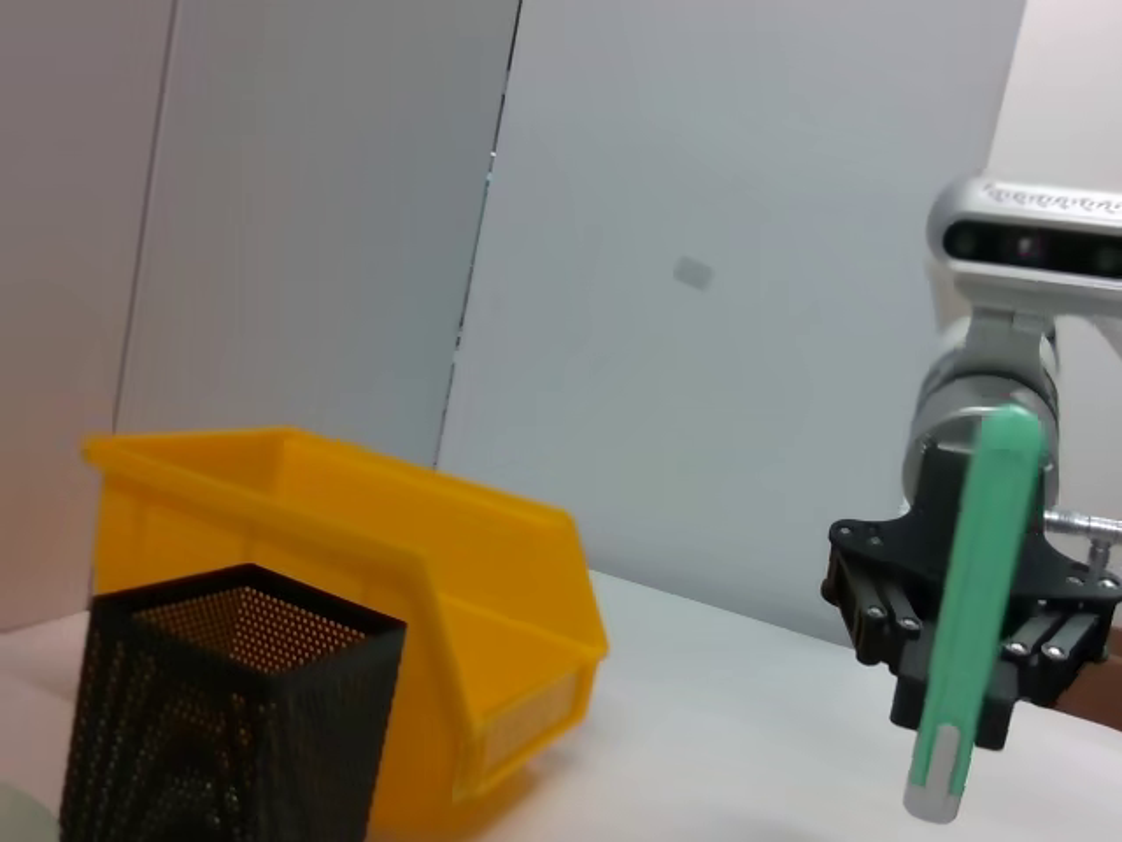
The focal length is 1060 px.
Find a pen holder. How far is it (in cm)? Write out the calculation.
Pixel: (230, 720)
Edge pixels: (76, 703), (393, 703)
Span in pixels = 393 - 76 = 317 px
Real span ≈ 9.9 cm
Distance = focal length * real span / span in pixels = 1060 * 9.9 / 317 = 33.1 cm
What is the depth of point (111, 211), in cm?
56.2
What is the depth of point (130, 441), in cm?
50.2
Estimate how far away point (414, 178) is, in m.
0.835
